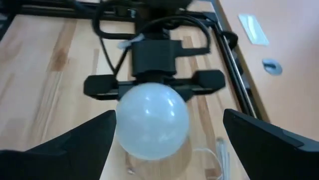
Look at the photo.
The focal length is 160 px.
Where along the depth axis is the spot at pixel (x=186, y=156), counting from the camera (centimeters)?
Estimated at 40.2 cm.
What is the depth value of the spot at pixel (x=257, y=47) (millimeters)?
Around 656 mm.
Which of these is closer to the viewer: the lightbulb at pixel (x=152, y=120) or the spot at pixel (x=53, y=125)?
The lightbulb at pixel (x=152, y=120), I think.
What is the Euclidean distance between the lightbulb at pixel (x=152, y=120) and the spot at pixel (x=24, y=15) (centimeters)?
My estimate is 70.3 cm.
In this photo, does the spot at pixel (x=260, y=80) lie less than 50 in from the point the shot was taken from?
Yes.
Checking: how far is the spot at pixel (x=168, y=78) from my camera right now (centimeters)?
That's 21.8 cm.
